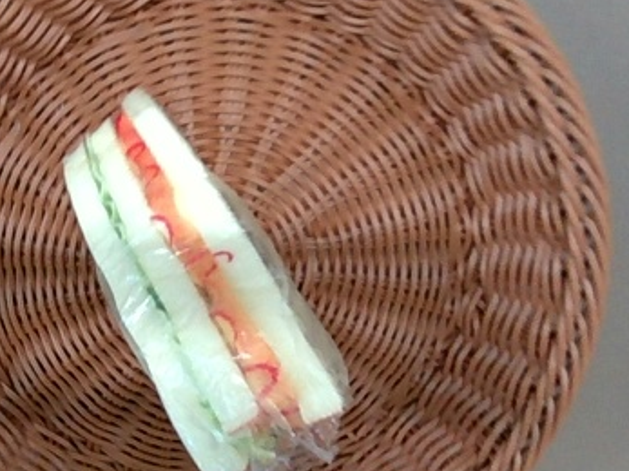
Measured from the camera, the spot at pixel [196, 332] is 211 millimeters away.
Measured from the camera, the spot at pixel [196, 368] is 205 millimeters away.
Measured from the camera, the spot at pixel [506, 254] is 300 millimeters away.
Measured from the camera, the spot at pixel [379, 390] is 322 millimeters away.
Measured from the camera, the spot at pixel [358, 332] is 316 millimeters away.
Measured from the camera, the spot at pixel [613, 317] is 345 millimeters away.
